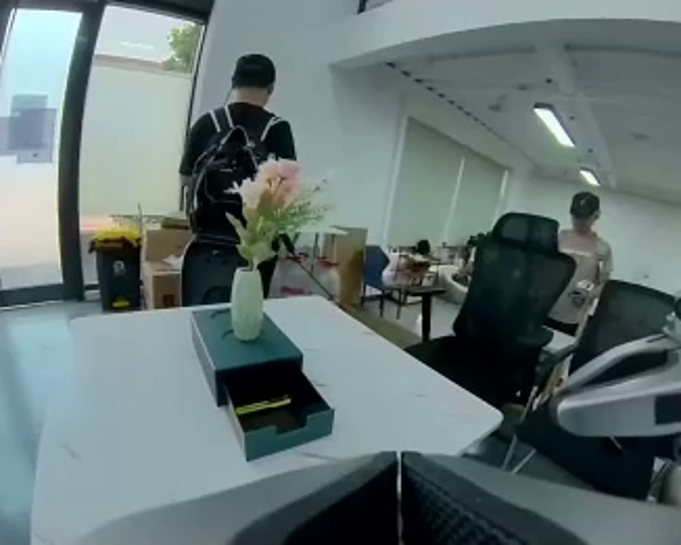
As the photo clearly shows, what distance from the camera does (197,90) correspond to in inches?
100.08

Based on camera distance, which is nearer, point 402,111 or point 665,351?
point 665,351

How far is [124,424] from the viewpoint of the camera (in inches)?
15.79

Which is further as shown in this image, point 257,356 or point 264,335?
point 264,335

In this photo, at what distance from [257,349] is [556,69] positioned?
2.953 m

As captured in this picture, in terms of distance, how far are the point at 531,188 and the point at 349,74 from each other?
4.155 metres

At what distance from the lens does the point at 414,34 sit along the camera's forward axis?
7.101 feet

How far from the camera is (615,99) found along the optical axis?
2.124 metres

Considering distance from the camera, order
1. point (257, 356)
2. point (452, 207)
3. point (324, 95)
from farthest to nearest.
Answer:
point (452, 207), point (324, 95), point (257, 356)

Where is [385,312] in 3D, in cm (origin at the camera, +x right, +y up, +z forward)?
(54.2, -48.6, 380.5)

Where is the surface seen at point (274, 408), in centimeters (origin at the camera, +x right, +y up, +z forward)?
(-11.0, -21.4, 48.0)

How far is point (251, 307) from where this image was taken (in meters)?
0.551

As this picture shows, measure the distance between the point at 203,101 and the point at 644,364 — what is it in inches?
125.26

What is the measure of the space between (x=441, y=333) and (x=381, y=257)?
1218 millimetres

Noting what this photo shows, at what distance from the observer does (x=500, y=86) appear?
3.018 m

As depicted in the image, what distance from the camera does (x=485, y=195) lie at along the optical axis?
5210 mm

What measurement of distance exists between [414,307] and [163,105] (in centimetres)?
356.4

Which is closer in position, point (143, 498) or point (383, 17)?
point (143, 498)

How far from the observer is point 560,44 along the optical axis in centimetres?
179.8

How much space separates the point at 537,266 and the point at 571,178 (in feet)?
16.245

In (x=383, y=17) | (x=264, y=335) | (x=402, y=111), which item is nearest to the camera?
(x=264, y=335)

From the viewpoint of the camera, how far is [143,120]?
2492 mm

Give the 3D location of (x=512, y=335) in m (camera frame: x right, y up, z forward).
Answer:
(0.796, -0.288, 1.301)
